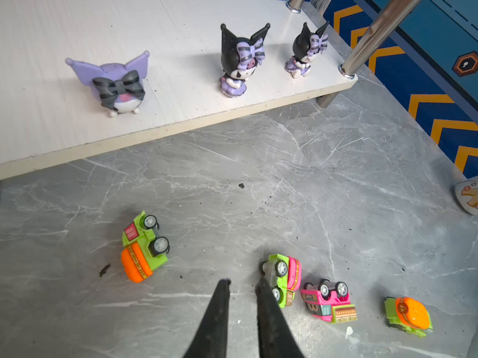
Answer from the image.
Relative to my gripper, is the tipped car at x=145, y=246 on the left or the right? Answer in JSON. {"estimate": "left"}
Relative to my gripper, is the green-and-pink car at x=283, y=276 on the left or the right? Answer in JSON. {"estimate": "right"}
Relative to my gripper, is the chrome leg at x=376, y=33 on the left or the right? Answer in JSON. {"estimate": "right"}
